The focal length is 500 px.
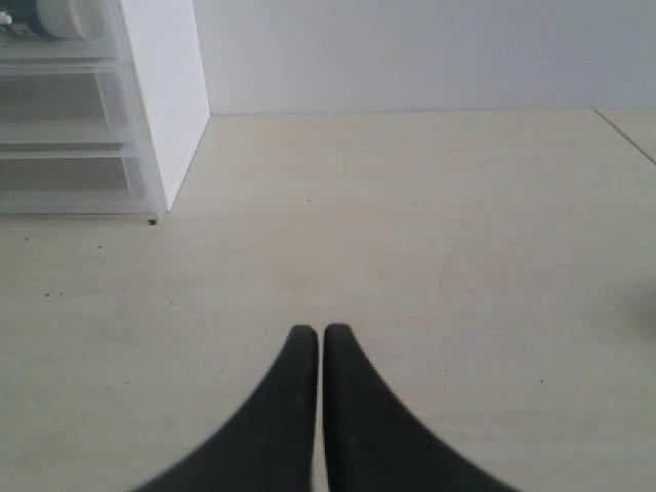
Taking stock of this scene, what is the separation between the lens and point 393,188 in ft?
1.709

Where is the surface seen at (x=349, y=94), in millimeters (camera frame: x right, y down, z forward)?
(29, -168, 655)

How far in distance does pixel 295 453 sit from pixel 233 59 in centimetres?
61.7

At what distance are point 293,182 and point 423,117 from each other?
23.3cm

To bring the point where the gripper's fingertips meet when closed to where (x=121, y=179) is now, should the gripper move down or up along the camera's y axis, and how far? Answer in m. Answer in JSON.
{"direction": "up", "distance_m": 0.072}

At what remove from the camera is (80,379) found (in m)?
0.329

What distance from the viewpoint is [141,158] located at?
0.443 metres

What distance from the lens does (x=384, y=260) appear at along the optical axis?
42.3 cm

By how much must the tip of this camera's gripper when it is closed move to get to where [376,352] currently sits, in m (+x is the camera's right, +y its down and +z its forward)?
(0.035, 0.055, 0.223)

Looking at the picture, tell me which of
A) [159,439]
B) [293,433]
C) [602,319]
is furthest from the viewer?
[602,319]

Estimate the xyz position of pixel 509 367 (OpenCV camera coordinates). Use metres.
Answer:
(0.120, 0.093, 0.333)

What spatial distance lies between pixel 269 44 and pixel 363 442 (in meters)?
0.605

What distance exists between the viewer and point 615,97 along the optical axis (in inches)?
25.92

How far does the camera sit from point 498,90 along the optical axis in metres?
0.652

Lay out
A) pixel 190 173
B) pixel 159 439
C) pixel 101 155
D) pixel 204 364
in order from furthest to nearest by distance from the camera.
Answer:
pixel 190 173 → pixel 101 155 → pixel 204 364 → pixel 159 439

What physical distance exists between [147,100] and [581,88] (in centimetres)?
53.1

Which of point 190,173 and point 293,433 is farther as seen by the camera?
point 190,173

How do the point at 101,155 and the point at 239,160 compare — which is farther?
the point at 239,160

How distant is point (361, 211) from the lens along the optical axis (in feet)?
1.595

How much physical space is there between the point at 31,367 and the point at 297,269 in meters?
0.197

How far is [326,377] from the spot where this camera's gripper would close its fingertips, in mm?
22

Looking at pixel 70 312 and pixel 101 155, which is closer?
pixel 70 312

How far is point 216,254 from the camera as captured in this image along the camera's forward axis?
43.4 centimetres

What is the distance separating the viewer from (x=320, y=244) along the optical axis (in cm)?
44.4

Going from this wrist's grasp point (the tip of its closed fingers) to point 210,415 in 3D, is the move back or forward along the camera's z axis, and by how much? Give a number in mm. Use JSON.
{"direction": "forward", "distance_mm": 185}

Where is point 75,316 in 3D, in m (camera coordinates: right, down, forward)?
(-0.185, 0.067, 0.376)

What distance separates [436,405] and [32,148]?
0.389 m
